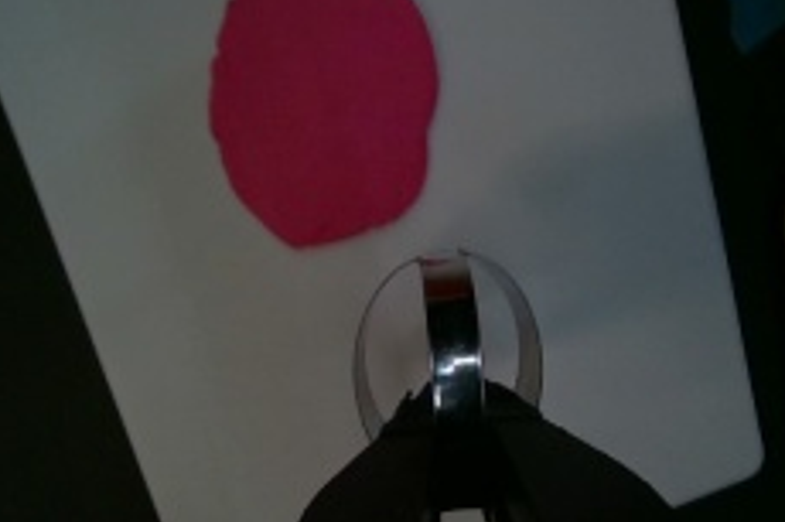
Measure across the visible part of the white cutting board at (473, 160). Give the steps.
Actual size ≈ 24.3 cm
Endpoints: (83, 306), (688, 81)
Size in pixels = √((688 - 83)² + (306 - 81)²) = 645 px
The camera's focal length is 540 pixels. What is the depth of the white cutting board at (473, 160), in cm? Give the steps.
Distance from the camera = focal length × actual size / size in pixels = 540 × 24.3 / 645 = 20.3 cm
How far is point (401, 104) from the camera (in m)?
0.20
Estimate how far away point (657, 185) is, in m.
0.20
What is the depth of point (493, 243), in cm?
20.5
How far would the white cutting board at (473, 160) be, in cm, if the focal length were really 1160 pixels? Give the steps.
Distance from the camera = focal length × actual size / size in pixels = 1160 × 24.3 / 645 = 43.7 cm
